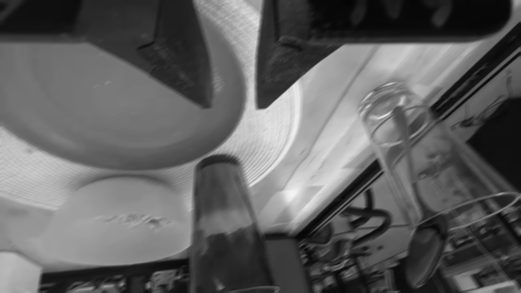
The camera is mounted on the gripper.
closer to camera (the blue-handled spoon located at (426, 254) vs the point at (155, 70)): the point at (155, 70)
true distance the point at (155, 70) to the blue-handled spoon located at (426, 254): 9 inches
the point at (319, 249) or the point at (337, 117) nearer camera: the point at (337, 117)
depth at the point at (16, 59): 7 inches
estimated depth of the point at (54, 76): 8 inches
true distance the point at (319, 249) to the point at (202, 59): 95 inches
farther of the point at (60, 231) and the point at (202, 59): the point at (60, 231)
